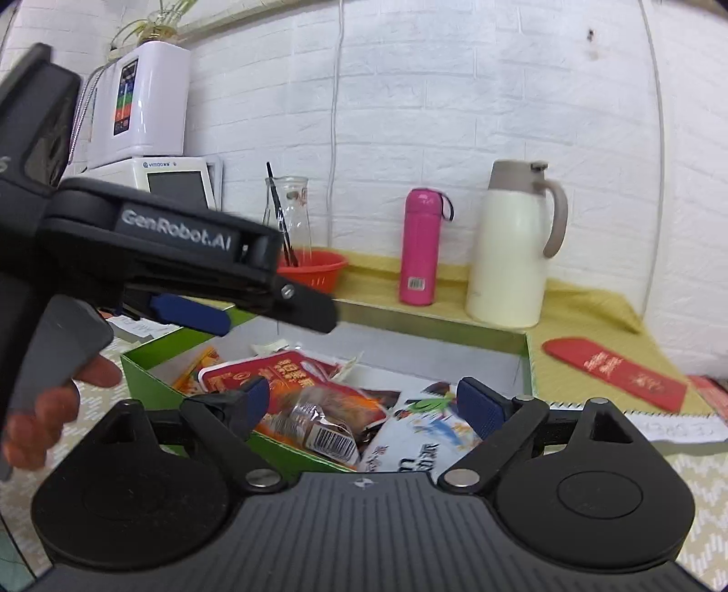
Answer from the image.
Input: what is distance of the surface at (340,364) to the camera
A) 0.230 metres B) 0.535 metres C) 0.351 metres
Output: C
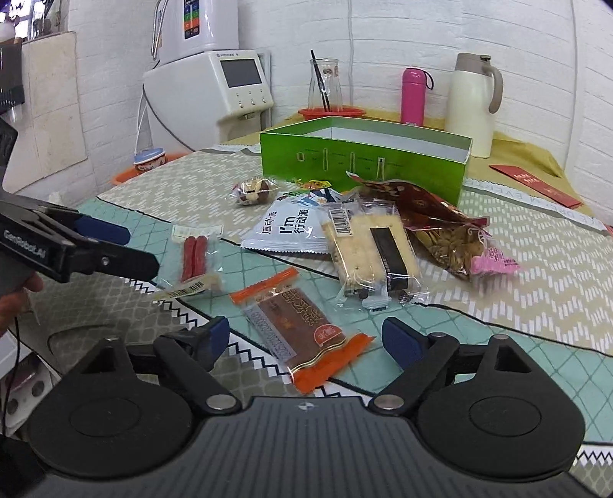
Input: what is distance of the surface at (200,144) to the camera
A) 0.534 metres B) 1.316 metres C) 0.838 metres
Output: C
